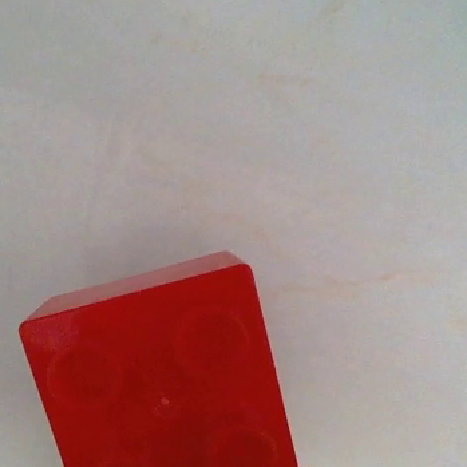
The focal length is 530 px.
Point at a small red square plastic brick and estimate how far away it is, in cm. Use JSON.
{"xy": [153, 363], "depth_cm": 7.3}
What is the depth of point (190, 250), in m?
0.125
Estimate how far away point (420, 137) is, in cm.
12.8
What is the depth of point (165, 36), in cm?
12.1
